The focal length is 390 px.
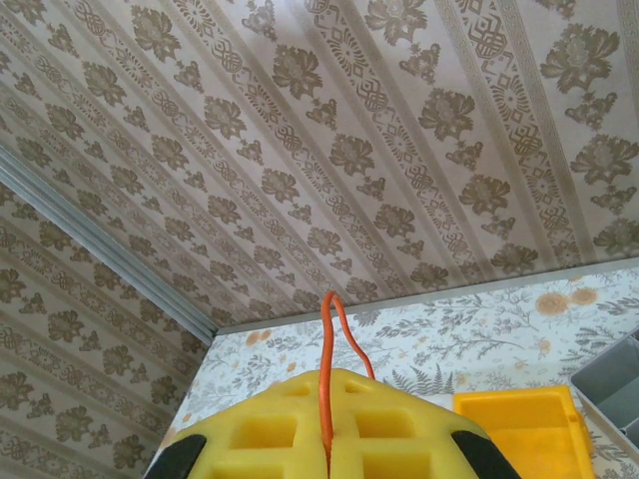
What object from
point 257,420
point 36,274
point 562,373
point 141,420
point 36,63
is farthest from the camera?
point 141,420

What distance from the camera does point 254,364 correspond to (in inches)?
32.57

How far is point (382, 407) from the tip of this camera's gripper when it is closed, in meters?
0.025

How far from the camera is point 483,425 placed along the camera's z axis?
0.464 m

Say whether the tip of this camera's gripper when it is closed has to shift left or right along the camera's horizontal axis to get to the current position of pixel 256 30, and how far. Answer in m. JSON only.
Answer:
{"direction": "left", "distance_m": 0.081}

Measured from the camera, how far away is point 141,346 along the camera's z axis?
36.00 inches

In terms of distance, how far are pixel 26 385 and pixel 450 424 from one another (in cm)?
90.9

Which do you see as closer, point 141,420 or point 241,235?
point 241,235

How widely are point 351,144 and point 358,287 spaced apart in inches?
12.66

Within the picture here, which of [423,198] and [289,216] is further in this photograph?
[289,216]

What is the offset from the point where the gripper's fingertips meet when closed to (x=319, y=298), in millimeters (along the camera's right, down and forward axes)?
(-9, 92, 743)

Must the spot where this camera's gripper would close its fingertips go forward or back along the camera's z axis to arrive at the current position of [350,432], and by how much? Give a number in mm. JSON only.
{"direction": "back", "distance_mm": 30}

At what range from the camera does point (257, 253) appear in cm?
78.3

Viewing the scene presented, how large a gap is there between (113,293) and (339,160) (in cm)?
64.8

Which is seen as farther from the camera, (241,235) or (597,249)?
(241,235)

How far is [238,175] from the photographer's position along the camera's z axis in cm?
64.5

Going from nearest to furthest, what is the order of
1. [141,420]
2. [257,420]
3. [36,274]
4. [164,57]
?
[257,420]
[164,57]
[36,274]
[141,420]

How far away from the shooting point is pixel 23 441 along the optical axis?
2.303 feet

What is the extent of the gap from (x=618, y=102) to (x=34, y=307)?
99.6 cm

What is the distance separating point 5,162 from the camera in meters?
0.755

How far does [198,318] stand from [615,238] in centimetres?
90.8

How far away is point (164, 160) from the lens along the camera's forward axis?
0.666 metres

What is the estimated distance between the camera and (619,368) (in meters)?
0.406

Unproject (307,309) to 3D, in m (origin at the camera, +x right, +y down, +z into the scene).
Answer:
(-0.035, 0.159, 0.879)

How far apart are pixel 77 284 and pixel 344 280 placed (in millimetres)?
578

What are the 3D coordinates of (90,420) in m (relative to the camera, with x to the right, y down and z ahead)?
(-0.478, 0.374, 0.794)

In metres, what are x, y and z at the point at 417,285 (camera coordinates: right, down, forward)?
(0.176, 0.086, 0.719)
